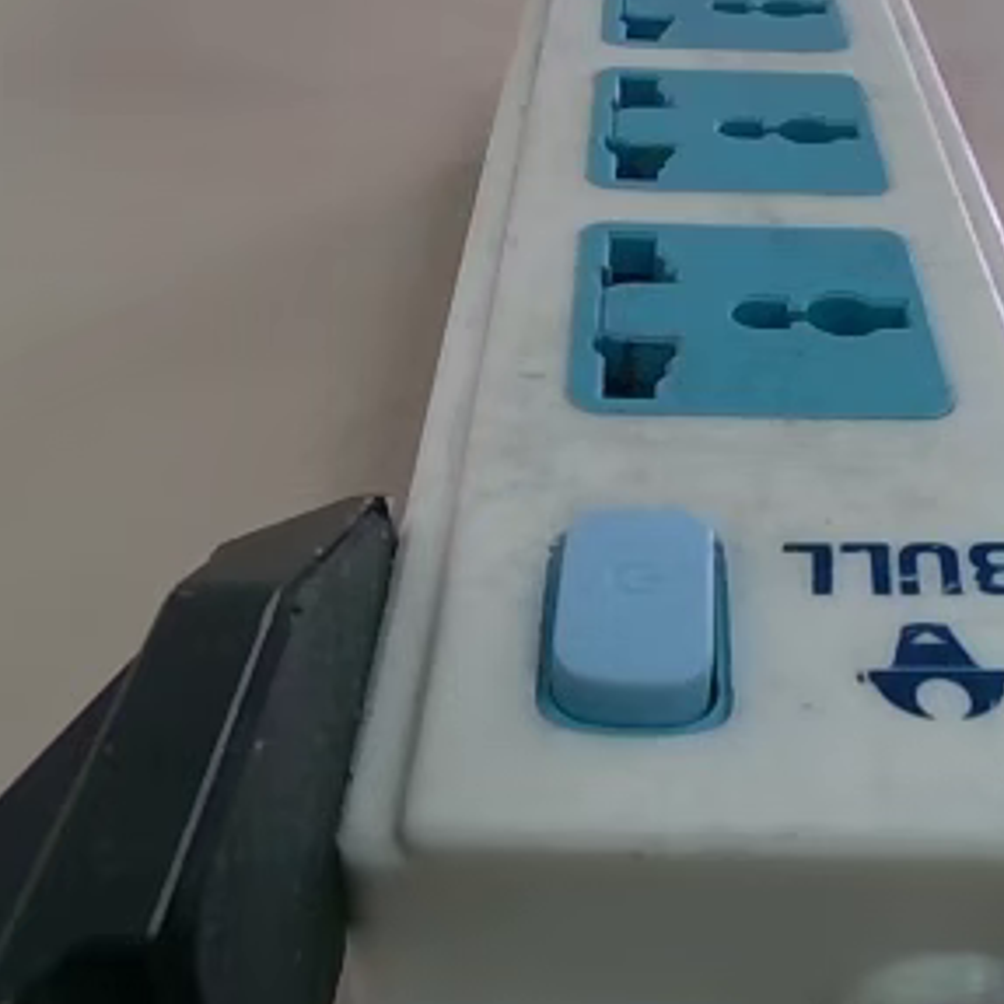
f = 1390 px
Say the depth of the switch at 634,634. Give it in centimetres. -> around 9.0 centimetres
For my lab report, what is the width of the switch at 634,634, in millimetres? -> around 11 millimetres
